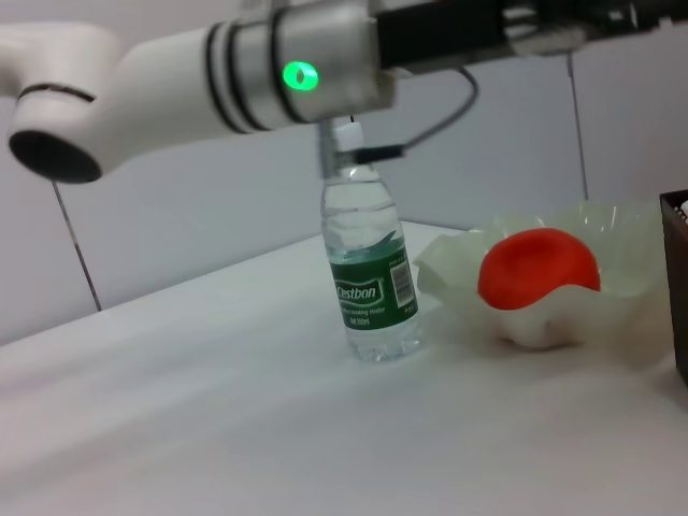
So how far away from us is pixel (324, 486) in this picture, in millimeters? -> From where the picture was taken, pixel (324, 486) is about 366mm away.
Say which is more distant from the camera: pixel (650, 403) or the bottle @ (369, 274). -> Ranking pixel (650, 403) and the bottle @ (369, 274) by depth, the farther comes out as the bottle @ (369, 274).
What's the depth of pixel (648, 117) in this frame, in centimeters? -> Seen from the camera, pixel (648, 117) lies at a depth of 54.0cm.
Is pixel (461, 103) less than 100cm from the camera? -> Yes
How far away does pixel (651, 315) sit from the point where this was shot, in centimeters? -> The camera is separated from pixel (651, 315) by 44.3cm.
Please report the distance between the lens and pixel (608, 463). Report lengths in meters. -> Pixel (608, 463) lies at roughly 0.331m from the camera.
